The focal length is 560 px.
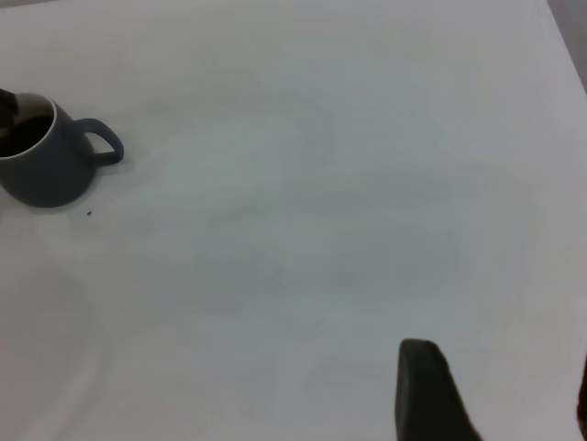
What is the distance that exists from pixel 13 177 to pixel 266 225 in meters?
0.23

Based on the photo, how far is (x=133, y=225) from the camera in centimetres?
54.6

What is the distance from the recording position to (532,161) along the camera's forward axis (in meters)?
0.55

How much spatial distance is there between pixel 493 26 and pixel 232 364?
475mm

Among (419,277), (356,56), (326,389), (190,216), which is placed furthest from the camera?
(356,56)

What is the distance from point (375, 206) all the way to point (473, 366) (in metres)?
0.17

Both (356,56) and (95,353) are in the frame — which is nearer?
(95,353)

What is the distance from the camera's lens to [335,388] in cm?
45.8

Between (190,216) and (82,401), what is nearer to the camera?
(82,401)

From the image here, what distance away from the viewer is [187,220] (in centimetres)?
54.4

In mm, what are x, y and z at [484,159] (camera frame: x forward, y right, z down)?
(556, 194, -65)

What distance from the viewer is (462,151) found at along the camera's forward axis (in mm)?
562

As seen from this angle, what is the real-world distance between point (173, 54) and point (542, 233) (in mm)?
441

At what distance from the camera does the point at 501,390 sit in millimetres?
450

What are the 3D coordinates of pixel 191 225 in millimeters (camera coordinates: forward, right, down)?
(541, -94, 0)

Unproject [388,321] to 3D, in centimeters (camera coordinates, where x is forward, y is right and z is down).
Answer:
(48.3, 8.6, 8.3)

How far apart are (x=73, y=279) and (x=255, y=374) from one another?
19.4cm

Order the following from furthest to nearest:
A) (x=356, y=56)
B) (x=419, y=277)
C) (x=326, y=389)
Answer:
(x=356, y=56)
(x=419, y=277)
(x=326, y=389)

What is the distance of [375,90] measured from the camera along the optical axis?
0.61 m

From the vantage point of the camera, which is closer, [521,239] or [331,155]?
[521,239]

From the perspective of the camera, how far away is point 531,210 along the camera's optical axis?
20.69 inches

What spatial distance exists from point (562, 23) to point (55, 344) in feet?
2.10

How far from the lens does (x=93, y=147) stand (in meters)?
0.58
